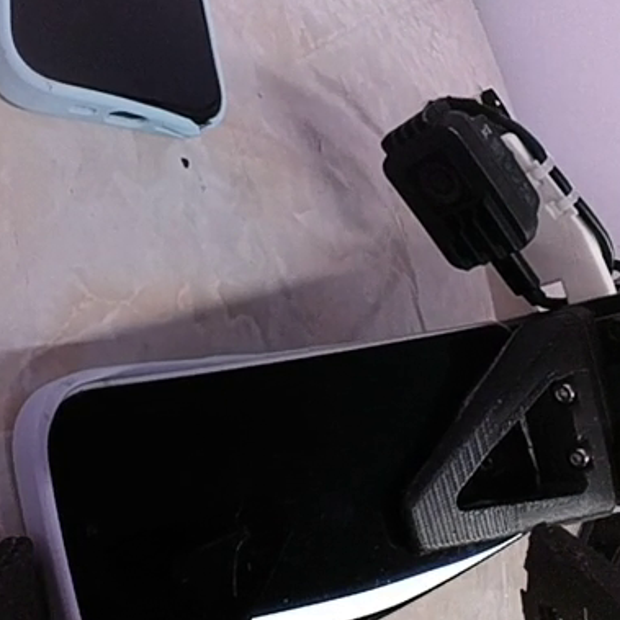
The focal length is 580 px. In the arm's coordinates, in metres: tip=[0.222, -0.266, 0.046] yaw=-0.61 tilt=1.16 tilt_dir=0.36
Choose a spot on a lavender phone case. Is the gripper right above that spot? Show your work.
Lavender phone case: pixel (33, 457)
Where the gripper would land: (205, 565)
Error right in the picture ≈ -0.033 m
Error up in the picture ≈ 0.019 m
Picture right, in the arm's axes = (cos(yaw), sin(yaw)) = (cos(-0.61), sin(-0.61)) = (0.820, -0.573)
Picture up, in the arm's axes = (-sin(yaw), cos(yaw)) = (0.573, 0.820)
Move = error right · picture right + error up · picture up = -0.033 · (0.820, -0.573) + 0.019 · (0.573, 0.820) = (-0.016, 0.034) m
New position = tip + move = (0.222, -0.266) + (-0.016, 0.034) = (0.206, -0.232) m
Length of the move = √((-0.016)² + 0.034²) = 0.038 m
Lined up (within 0.02 m)? 0.038 ≥ 0.02, so no
